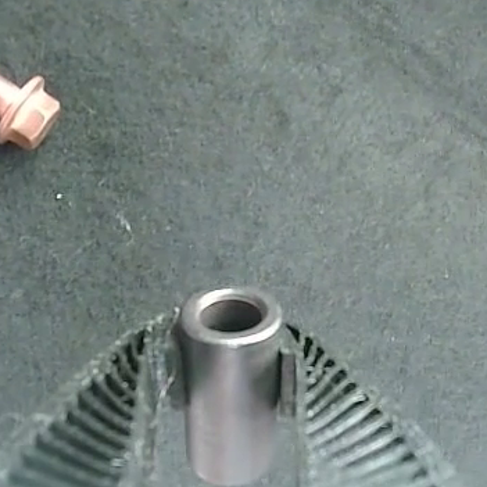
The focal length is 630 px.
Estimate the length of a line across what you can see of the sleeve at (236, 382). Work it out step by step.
Real size ≈ 4.1 cm
Edge pixels: (234, 289), (240, 484)
Size in the image = √((240 − 234)² + (484 − 289)²) = 195 px
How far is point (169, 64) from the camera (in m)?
0.20
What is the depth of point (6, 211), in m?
0.18
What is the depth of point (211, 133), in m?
0.20
